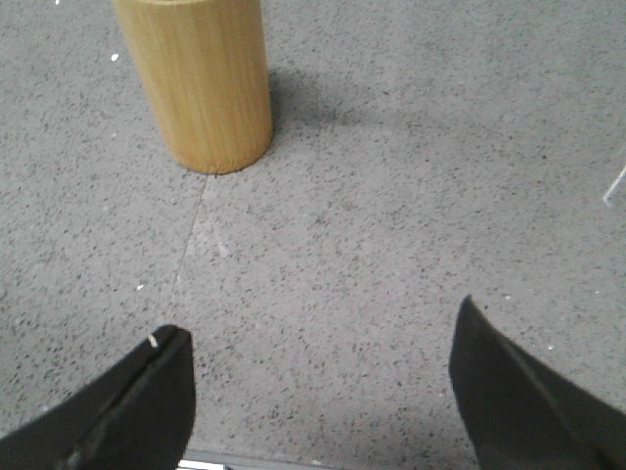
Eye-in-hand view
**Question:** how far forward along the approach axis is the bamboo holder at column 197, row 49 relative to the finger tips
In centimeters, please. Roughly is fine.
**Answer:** 17 cm

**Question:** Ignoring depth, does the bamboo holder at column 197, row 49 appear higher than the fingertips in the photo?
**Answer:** yes

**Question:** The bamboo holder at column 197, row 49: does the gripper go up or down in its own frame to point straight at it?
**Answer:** up

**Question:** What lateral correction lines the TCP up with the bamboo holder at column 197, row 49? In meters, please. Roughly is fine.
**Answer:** left 0.06 m

